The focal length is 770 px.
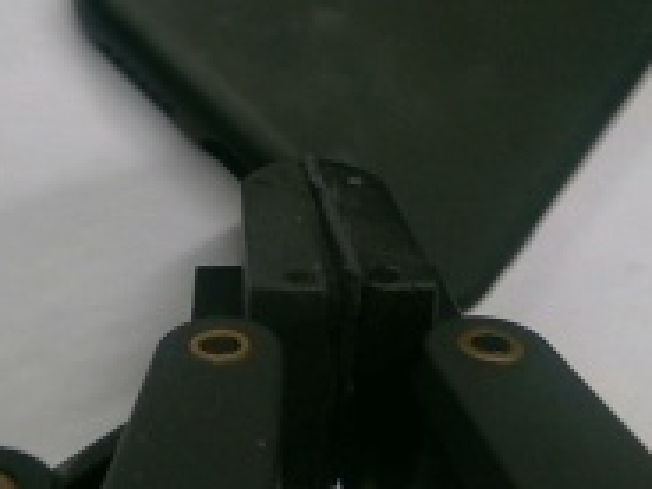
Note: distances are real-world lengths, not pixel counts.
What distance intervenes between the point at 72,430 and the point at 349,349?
0.045m

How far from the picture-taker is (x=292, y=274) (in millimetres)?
79

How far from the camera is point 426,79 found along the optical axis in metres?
0.113

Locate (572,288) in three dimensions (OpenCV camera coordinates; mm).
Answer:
(41, 7, 136)

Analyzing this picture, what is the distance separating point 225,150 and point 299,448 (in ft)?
0.147

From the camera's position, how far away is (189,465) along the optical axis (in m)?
0.057

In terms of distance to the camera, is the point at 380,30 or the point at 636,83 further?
the point at 636,83

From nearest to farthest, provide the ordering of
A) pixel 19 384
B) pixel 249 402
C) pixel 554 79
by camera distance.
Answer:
pixel 249 402, pixel 19 384, pixel 554 79

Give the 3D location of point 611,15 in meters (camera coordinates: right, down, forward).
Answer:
(0.047, -0.039, 0.135)

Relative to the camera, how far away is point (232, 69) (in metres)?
0.102

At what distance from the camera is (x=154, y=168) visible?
113 mm

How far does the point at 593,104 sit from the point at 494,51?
0.086ft

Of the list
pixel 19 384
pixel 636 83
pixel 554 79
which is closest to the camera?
pixel 19 384

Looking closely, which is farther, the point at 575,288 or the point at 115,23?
the point at 575,288

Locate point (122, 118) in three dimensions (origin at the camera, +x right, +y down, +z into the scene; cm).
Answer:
(-3.1, -1.9, 11.2)

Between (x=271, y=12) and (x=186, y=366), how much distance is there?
0.057m

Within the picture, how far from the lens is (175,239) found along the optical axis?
0.367 feet

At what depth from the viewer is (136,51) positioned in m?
0.112

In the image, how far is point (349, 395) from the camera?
80 mm

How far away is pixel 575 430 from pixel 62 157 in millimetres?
77

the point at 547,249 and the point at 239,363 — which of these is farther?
the point at 547,249

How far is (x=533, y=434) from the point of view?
0.209ft
